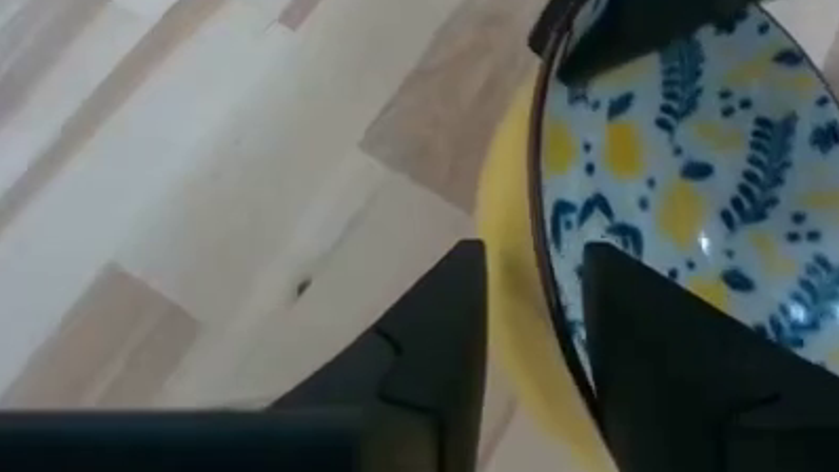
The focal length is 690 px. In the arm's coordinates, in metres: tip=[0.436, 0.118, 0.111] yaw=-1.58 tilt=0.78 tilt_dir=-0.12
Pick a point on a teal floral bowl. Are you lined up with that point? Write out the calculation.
Teal floral bowl: at (707, 169)
Where the gripper would land if lowered straight down: (459, 357)
Offset right in the image: about 0.058 m
Offset up in the image: about 0.040 m
Image right, in the arm's axes = (cos(yaw), sin(yaw)) = (cos(-1.58), sin(-1.58)) = (-0.009, -1.000)
Image up, in the arm's axes = (-sin(yaw), cos(yaw)) = (1.000, -0.009)
Move = offset right * image right + offset up * image up = 0.058 * (-0.009, -1.000) + 0.040 * (1.000, -0.009) = (0.039, -0.058) m
New position = tip + move = (0.436, 0.118) + (0.039, -0.058) = (0.475, 0.060) m
Length of the move = sqrt(0.039^2 + (-0.058)^2) = 0.070 m
Lined up (within 0.02 m)? 0.070 >= 0.02, so no
